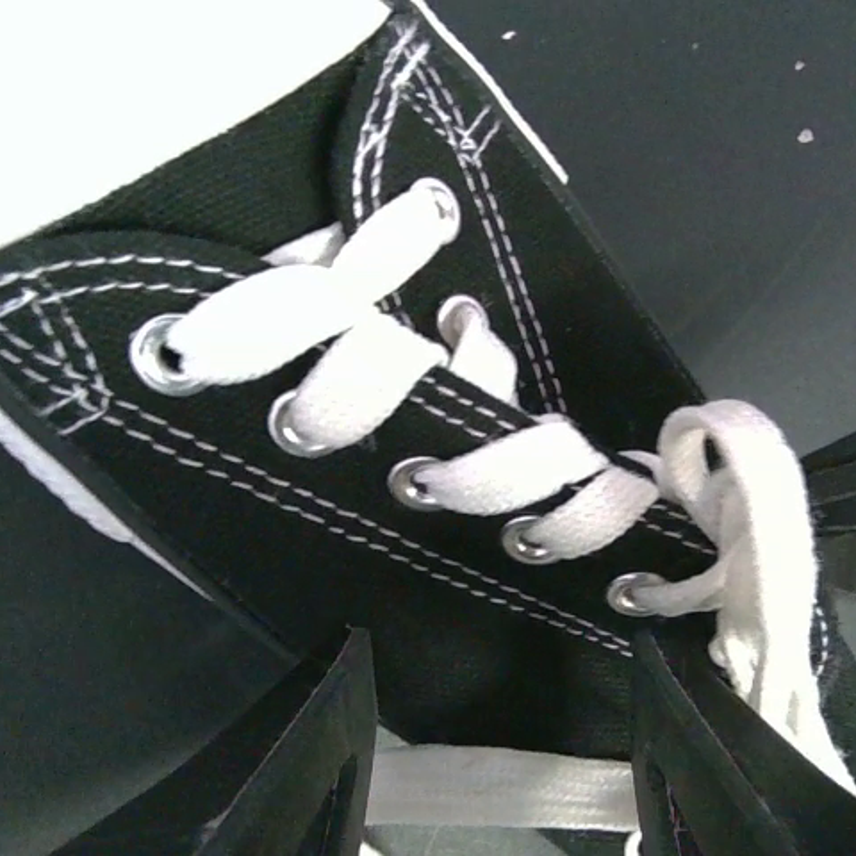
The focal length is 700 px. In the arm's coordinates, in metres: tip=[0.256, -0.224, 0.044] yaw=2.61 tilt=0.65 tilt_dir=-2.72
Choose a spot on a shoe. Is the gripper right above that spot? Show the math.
Shoe: pixel (339, 364)
Going straight down, the gripper lands at: (485, 664)
Gap right in the image ~ -0.025 m
Gap up in the image ~ 0.040 m
Image right, in the arm's axes = (cos(yaw), sin(yaw)) = (cos(2.61), sin(2.61)) = (-0.862, 0.507)
Image up, in the arm's axes = (-sin(yaw), cos(yaw)) = (-0.507, -0.862)
Move = gap right * image right + gap up * image up = -0.025 * (-0.862, 0.507) + 0.040 * (-0.507, -0.862) = (0.001, -0.047) m
Goal = tip + move = (0.256, -0.224) + (0.001, -0.047) = (0.257, -0.271) m
Distance to move = sqrt(0.001**2 + (-0.047)**2) = 0.047 m
Lined up (within 0.02 m)? 0.047 >= 0.02, so no
